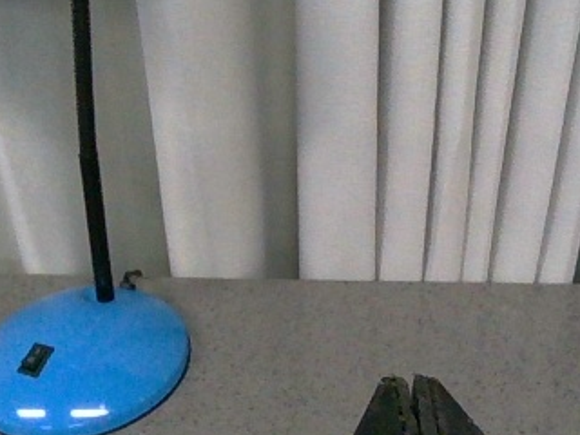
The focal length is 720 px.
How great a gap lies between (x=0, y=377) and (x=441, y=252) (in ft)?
1.006

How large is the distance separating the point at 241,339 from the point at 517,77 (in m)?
0.250

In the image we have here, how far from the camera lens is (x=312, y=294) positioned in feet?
1.750

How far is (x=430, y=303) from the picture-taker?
519 millimetres

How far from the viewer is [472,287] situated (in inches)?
20.98

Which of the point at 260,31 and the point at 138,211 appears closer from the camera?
the point at 260,31

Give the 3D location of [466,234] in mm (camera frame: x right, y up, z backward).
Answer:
(129, -13, -521)

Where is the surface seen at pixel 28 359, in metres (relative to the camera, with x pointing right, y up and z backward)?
(-0.154, -0.084, -0.430)

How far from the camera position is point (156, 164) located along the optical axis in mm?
534

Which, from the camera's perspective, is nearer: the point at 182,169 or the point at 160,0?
the point at 160,0

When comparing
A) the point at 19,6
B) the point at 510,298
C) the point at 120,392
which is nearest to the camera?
the point at 120,392

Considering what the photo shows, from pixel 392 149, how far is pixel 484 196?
0.249ft

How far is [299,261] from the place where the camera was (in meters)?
0.564

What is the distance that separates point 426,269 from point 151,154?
0.220 meters

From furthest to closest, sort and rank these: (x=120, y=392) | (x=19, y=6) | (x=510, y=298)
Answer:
(x=510, y=298)
(x=19, y=6)
(x=120, y=392)

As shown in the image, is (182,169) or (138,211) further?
(138,211)

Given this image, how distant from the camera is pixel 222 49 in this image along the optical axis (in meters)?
0.462

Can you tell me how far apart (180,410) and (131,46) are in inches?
9.37

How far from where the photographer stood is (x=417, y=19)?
0.426 meters

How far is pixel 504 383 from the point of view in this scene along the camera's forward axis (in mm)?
445

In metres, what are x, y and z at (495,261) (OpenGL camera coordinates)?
(0.155, -0.033, -0.534)

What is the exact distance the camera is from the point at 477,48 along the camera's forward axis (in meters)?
0.436

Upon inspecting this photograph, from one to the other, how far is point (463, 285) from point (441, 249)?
0.115ft
